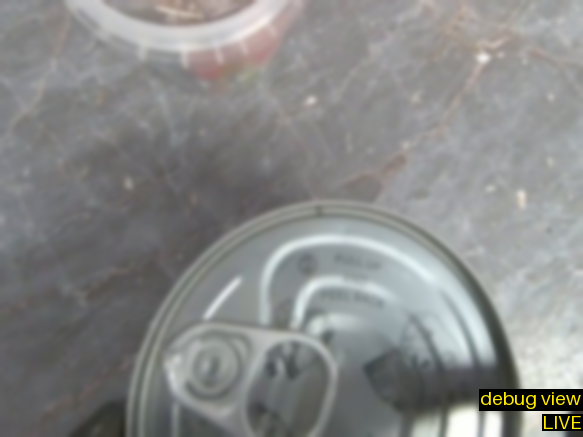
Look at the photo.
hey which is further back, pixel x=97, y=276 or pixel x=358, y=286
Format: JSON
{"estimate": "pixel x=97, y=276"}
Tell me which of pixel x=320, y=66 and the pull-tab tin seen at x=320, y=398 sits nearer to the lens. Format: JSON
{"estimate": "pull-tab tin seen at x=320, y=398"}
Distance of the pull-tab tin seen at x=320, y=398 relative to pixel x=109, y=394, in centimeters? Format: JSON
{"estimate_cm": 10.5}
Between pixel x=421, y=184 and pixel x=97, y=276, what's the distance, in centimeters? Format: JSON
{"estimate_cm": 11.7}
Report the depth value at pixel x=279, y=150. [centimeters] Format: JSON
{"estimate_cm": 18.0}
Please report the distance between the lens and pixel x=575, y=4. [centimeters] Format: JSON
{"estimate_cm": 18.6}
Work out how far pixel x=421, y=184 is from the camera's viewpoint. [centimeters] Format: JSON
{"estimate_cm": 18.1}
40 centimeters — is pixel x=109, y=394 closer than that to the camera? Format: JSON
{"estimate": true}
